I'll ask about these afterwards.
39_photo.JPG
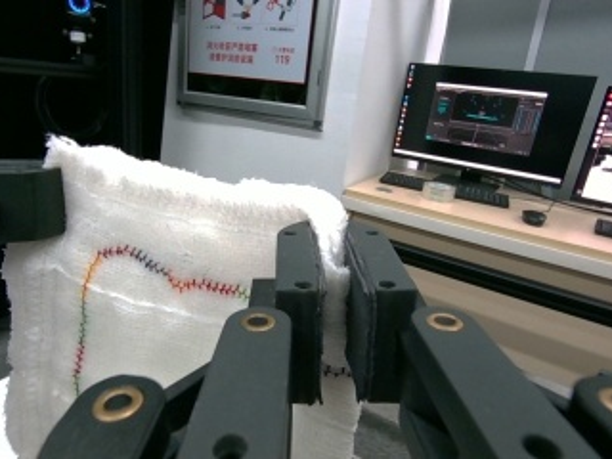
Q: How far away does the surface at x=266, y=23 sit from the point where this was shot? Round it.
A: 4ft.
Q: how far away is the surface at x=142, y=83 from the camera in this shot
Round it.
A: Depth: 5ft.
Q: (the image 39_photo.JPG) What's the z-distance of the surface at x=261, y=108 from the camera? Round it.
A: About 5ft.
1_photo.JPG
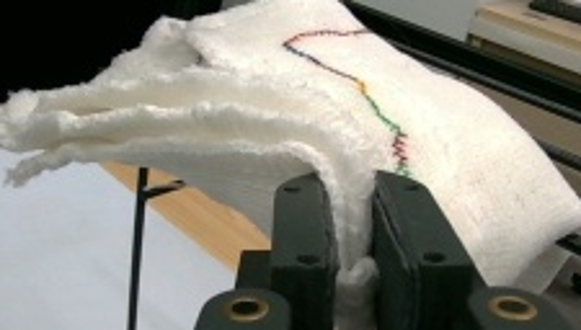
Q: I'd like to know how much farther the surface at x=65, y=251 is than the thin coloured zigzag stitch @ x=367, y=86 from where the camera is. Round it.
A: 1ft more distance.
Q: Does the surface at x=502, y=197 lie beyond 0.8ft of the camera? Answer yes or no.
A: No
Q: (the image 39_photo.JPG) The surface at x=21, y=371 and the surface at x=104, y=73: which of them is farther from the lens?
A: That would be the surface at x=104, y=73.
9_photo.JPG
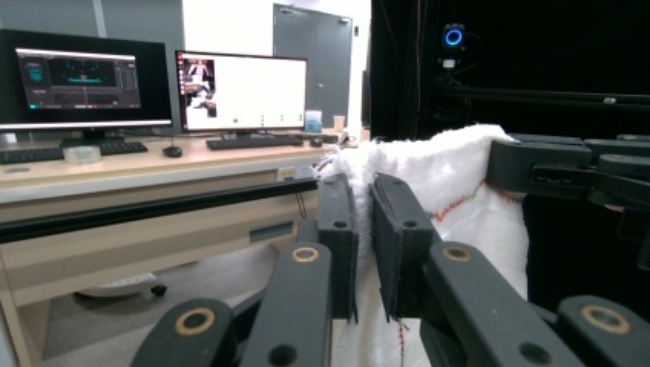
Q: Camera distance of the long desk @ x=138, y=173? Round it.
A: Looks like 4ft.
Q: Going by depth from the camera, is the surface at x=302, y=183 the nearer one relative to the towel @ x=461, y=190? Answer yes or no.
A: No
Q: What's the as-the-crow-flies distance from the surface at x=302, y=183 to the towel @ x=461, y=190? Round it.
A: Straight line: 3ft.
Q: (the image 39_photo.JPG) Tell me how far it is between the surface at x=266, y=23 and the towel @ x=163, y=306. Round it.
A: About 5ft apart.
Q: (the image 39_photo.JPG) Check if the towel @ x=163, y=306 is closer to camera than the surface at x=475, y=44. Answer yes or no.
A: Yes
